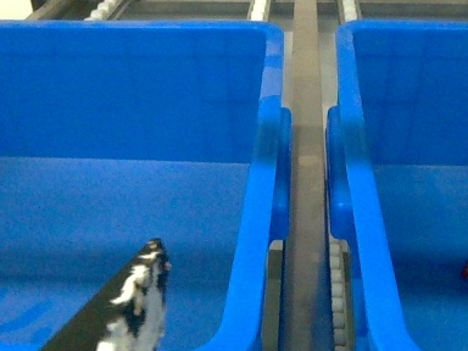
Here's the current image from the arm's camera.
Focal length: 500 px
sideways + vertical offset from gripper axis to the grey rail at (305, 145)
2.0 cm right / 19.4 cm down
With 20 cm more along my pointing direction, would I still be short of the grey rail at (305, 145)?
yes
